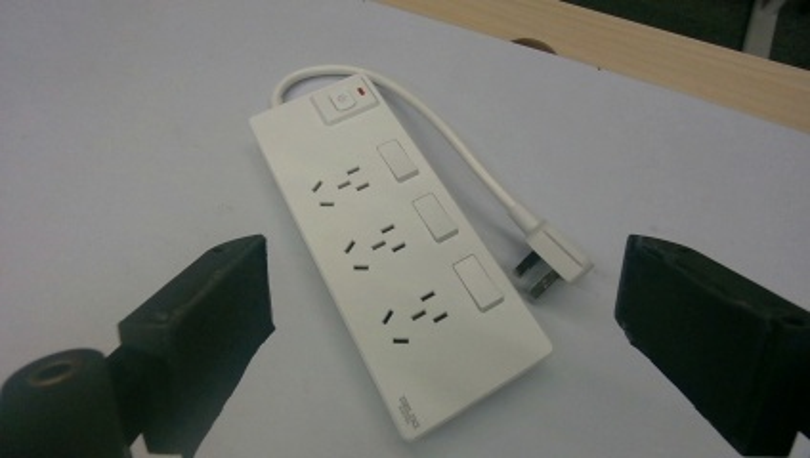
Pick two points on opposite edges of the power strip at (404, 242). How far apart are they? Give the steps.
Actual size ≈ 8.3 cm
Edge pixels: (327, 281), (462, 214)
Size in pixels = √((462 − 327)² + (281 − 214)²) = 151 px
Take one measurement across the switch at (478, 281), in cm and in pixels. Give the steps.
Actual size ≈ 2.8 cm
Edge pixels: (465, 260), (493, 305)
Size in pixels = √((493 − 465)² + (305 − 260)²) = 53 px
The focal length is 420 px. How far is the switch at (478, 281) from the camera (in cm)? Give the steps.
Depth = focal length × actual size / size in pixels = 420 × 2.8 / 53 = 22.2 cm
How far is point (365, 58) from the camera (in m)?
0.321
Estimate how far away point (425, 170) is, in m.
0.248
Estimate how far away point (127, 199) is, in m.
0.268
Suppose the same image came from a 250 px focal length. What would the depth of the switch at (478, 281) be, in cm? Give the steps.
Depth = focal length × actual size / size in pixels = 250 × 2.8 / 53 = 13.2 cm
